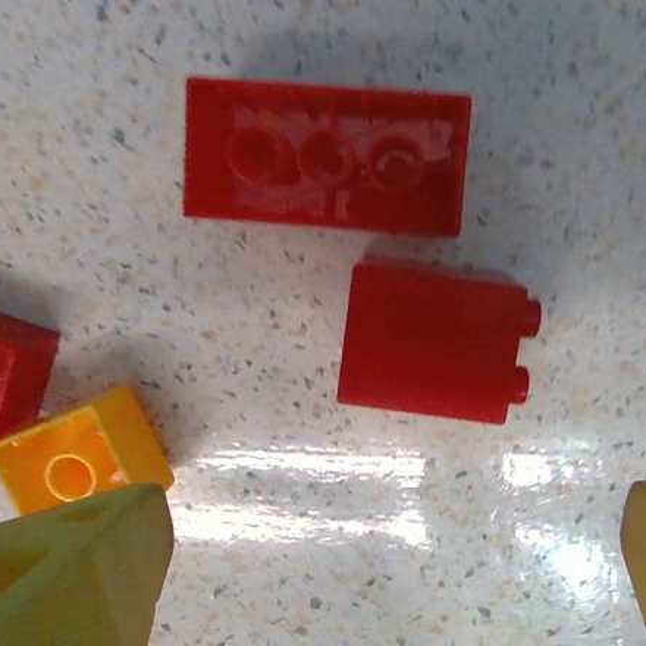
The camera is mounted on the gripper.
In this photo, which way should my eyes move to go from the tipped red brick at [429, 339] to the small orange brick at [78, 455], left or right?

Left

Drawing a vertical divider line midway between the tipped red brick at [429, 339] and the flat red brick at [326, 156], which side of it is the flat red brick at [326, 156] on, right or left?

Left

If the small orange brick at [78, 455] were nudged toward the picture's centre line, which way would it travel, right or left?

Right

